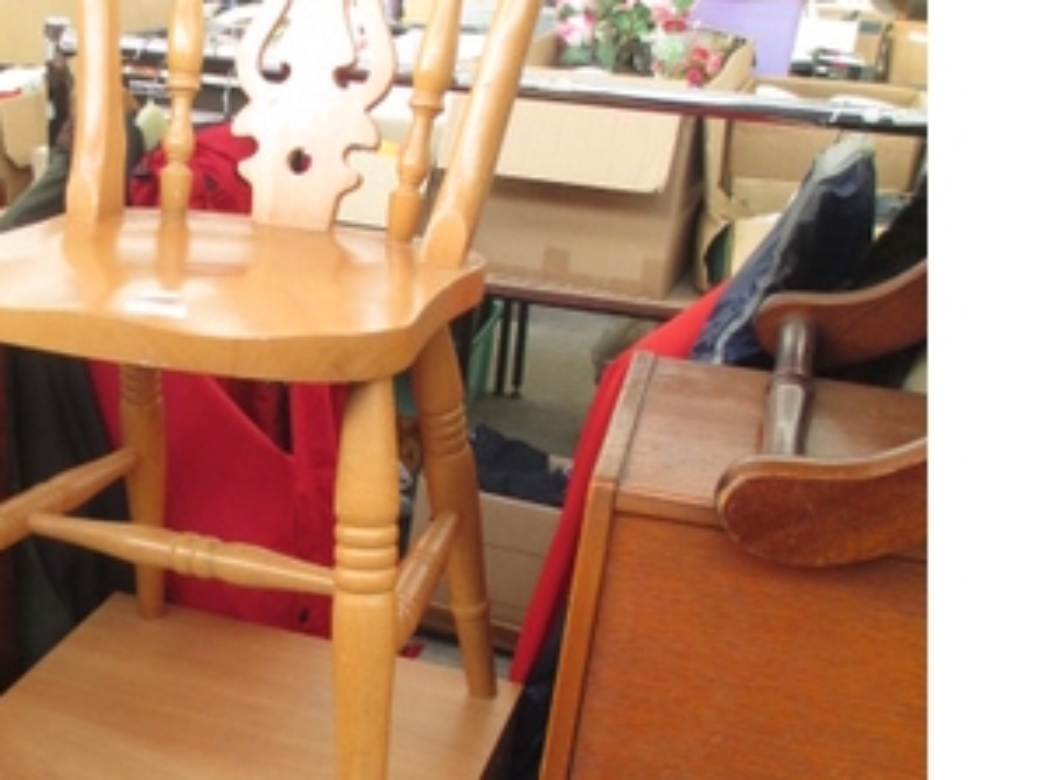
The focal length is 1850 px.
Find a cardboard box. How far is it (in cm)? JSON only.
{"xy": [596, 194], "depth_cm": 240.8}
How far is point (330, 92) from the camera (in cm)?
161.5
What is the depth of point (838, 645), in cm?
126.0
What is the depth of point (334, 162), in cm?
163.4
